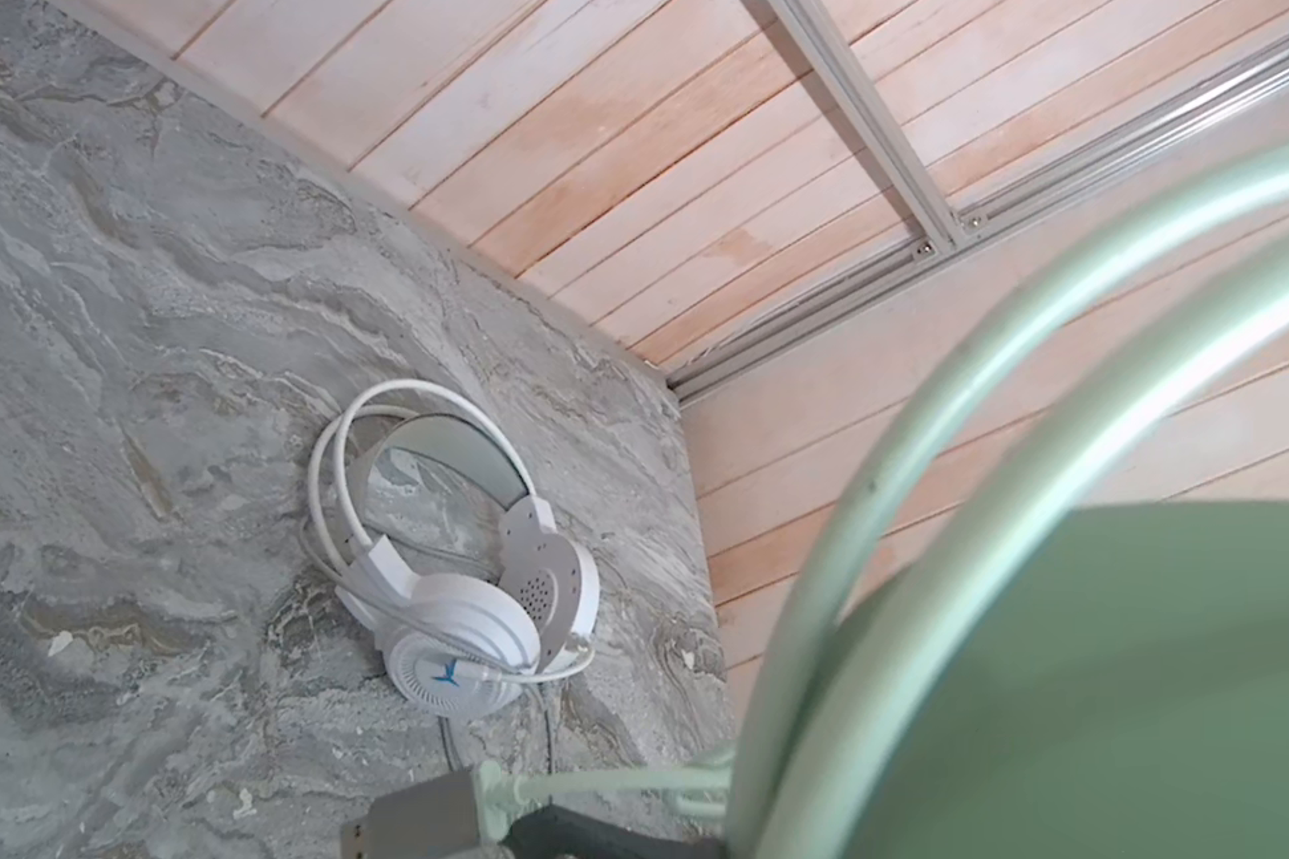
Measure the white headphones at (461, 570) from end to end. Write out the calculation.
Real span ≈ 23.4 cm
Endpoints: (353, 399), (531, 682)
Span in pixels = sqrt((531 - 353)^2 + (682 - 399)^2) = 334 px
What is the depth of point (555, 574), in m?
0.64
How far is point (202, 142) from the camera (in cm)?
61.6
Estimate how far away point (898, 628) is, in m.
0.07
